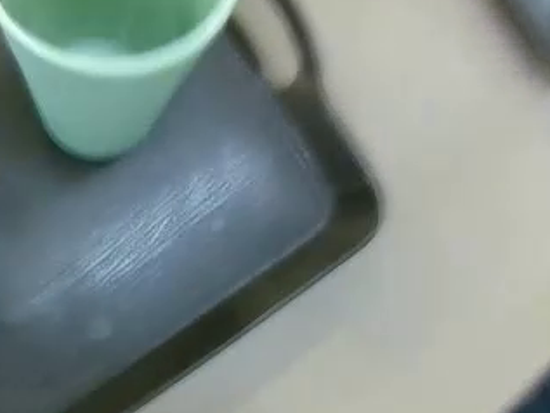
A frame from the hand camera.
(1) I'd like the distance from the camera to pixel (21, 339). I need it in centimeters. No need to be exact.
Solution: Roughly 31 centimeters.
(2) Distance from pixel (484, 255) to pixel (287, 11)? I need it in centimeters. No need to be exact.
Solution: That's roughly 23 centimeters.
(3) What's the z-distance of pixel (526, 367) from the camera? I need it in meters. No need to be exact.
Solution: Pixel (526, 367) sits about 0.47 meters away.
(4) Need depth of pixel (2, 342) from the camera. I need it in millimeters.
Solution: It's about 310 millimeters away.
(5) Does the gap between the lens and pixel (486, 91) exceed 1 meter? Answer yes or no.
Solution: No.
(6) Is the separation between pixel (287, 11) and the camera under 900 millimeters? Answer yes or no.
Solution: Yes.
